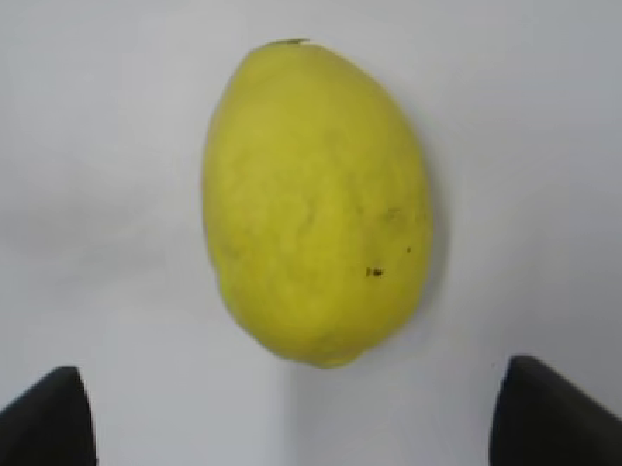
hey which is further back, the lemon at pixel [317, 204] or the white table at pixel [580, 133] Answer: the white table
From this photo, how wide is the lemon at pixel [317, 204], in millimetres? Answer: 58 millimetres
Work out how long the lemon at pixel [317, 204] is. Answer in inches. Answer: 3.2 inches
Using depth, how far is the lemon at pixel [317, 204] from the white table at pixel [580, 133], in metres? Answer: 0.099 metres
